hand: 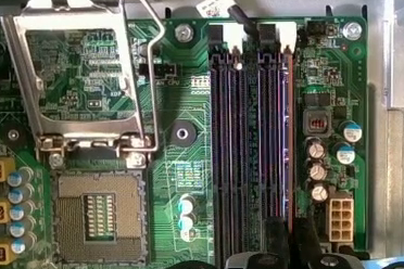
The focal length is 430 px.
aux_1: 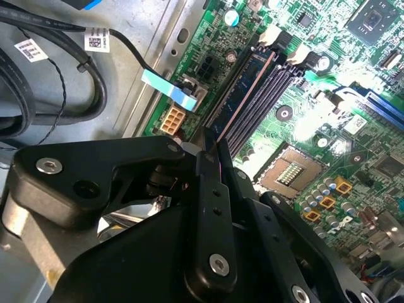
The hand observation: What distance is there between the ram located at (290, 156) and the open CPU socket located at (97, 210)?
The ram located at (290, 156) and the open CPU socket located at (97, 210) sit about 3.5in from each other.
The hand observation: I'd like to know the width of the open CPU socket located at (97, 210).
A gripper closing on the open CPU socket located at (97, 210) needs an opening of about 1.5in.
